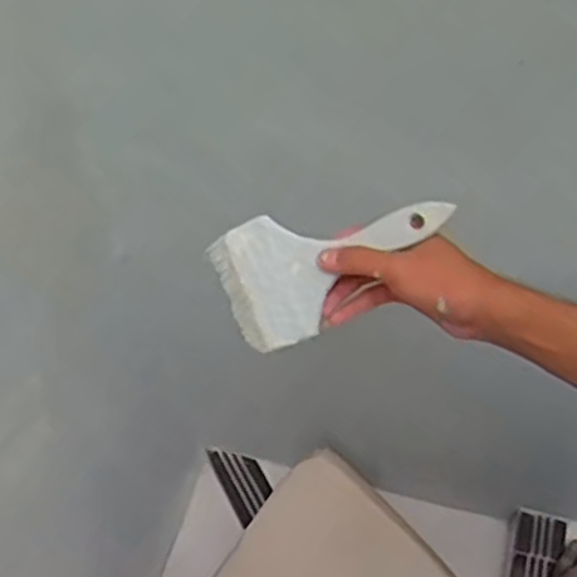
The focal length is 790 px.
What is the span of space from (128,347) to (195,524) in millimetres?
660

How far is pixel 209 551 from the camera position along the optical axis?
5.869ft

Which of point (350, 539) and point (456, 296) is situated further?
point (350, 539)

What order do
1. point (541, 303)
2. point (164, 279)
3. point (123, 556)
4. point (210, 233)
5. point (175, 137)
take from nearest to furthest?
point (541, 303) < point (175, 137) < point (210, 233) < point (164, 279) < point (123, 556)

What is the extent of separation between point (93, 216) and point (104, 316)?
219 millimetres

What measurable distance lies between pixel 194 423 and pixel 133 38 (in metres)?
0.878

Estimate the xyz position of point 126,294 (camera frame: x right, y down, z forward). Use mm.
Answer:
(-248, 9, 1222)

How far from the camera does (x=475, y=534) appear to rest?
69.13 inches

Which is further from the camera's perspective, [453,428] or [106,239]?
[453,428]

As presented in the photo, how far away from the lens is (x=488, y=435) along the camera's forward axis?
160.3 centimetres

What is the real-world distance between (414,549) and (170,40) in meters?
0.849

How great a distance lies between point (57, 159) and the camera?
100.8cm

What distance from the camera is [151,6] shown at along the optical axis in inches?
29.95

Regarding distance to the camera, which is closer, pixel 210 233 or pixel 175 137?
pixel 175 137

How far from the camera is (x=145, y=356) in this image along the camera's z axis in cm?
134.0

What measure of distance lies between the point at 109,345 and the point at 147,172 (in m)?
0.404

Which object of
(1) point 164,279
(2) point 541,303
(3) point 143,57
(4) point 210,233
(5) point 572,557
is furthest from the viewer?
(5) point 572,557

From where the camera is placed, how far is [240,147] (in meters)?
0.931

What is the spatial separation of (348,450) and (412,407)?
21.5cm

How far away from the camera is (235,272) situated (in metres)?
0.628

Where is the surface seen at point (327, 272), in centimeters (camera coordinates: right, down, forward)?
(3.0, -1.2, 59.5)

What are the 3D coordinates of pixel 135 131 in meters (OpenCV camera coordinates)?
(-0.183, -0.188, 0.946)

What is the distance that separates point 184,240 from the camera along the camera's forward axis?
1.116m
